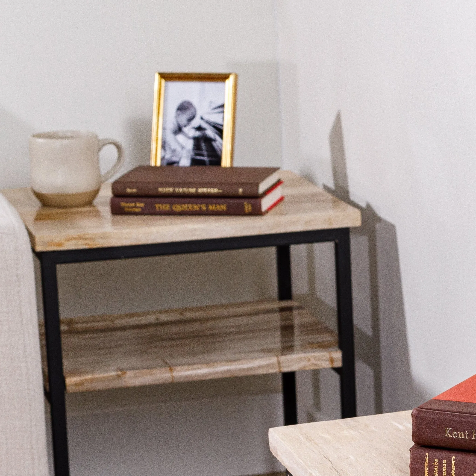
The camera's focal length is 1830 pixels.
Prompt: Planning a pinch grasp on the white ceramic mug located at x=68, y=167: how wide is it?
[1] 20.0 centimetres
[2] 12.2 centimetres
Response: 2

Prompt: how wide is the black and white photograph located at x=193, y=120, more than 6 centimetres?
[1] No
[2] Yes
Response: 2

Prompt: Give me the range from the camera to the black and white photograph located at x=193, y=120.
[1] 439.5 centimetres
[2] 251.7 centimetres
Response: 2

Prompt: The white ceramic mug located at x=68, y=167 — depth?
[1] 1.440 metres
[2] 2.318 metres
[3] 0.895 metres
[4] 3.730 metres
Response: 2

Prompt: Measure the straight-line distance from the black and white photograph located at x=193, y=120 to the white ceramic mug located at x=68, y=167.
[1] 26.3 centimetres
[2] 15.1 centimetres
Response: 1

